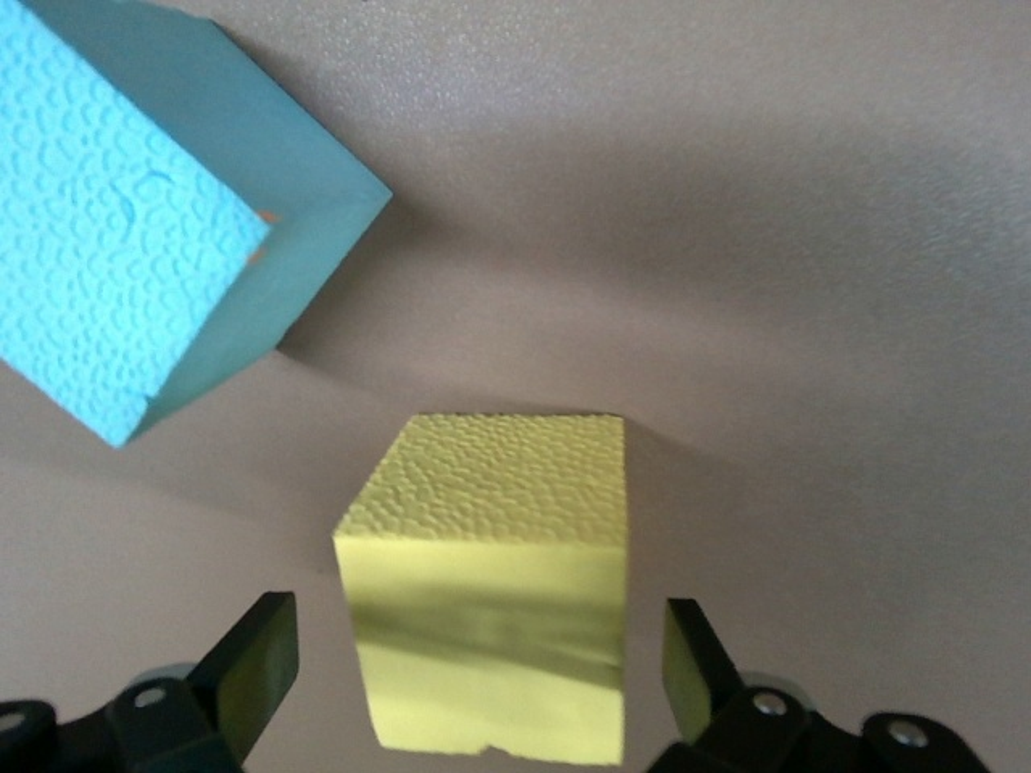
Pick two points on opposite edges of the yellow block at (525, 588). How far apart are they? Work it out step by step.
Physical size ≈ 5.8 cm
Edge pixels: (343, 587), (625, 590)
Apparent size = √((625 - 343)² + (590 - 587)²) = 282 px
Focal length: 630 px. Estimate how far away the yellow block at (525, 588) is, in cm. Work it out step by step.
Distance = focal length × physical size / apparent size = 630 × 5.8 / 282 = 13.0 cm
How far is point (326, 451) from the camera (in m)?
0.189
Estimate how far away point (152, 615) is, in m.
0.225
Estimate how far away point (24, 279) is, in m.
0.110
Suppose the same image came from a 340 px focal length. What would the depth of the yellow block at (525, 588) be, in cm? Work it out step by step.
Distance = focal length × physical size / apparent size = 340 × 5.8 / 282 = 7.0 cm
